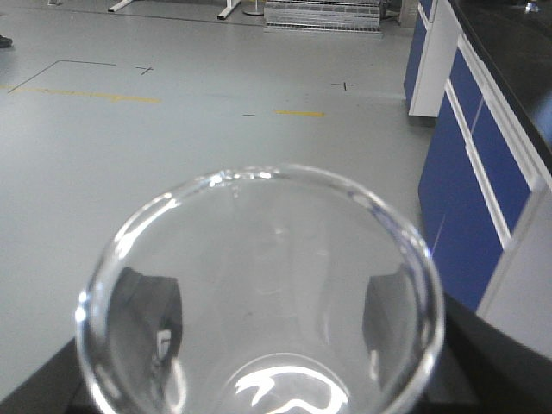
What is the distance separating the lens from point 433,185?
1.479 m

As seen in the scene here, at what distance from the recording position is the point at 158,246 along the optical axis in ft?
0.359

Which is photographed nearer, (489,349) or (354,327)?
(489,349)

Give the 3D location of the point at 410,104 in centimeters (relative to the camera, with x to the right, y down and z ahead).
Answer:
(71.2, -46.2, 225.4)

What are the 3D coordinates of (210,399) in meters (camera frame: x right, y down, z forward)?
(-0.016, 0.052, 0.108)

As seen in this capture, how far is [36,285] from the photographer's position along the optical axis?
140.1 cm

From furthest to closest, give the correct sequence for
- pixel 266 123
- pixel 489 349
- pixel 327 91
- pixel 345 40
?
pixel 345 40
pixel 327 91
pixel 266 123
pixel 489 349

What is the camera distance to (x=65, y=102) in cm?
247.8

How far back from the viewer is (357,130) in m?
2.265

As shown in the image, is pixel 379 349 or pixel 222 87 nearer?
pixel 379 349

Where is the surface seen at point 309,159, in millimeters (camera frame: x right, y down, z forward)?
(163, -155, 2026)

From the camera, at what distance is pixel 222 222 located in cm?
12.0

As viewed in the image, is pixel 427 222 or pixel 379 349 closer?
pixel 379 349

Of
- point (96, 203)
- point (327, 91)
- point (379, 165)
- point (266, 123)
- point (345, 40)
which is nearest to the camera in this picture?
point (96, 203)

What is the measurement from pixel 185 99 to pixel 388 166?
1265 mm

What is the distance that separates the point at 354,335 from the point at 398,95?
2.707 meters

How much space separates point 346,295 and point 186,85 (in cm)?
274.4

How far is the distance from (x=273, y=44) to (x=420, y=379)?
3.498 m

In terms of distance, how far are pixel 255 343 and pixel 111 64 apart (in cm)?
320.0

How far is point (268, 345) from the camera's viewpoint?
0.116m

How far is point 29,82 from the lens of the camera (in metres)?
2.699

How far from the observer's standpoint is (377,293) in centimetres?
10.9

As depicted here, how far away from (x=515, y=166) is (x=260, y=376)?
0.865 meters
